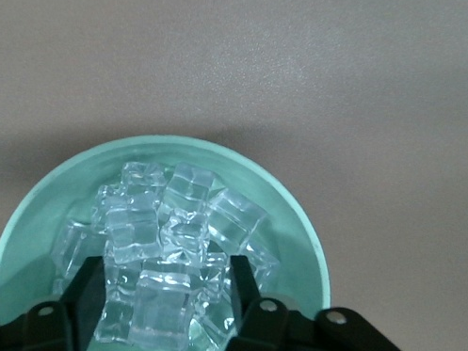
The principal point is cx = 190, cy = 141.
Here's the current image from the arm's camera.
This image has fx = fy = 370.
- Provide the 3D position vector of the ice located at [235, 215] in the camera's frame, axes x right, y down, z forward, in cm.
= 2.1, 3.4, 16.6
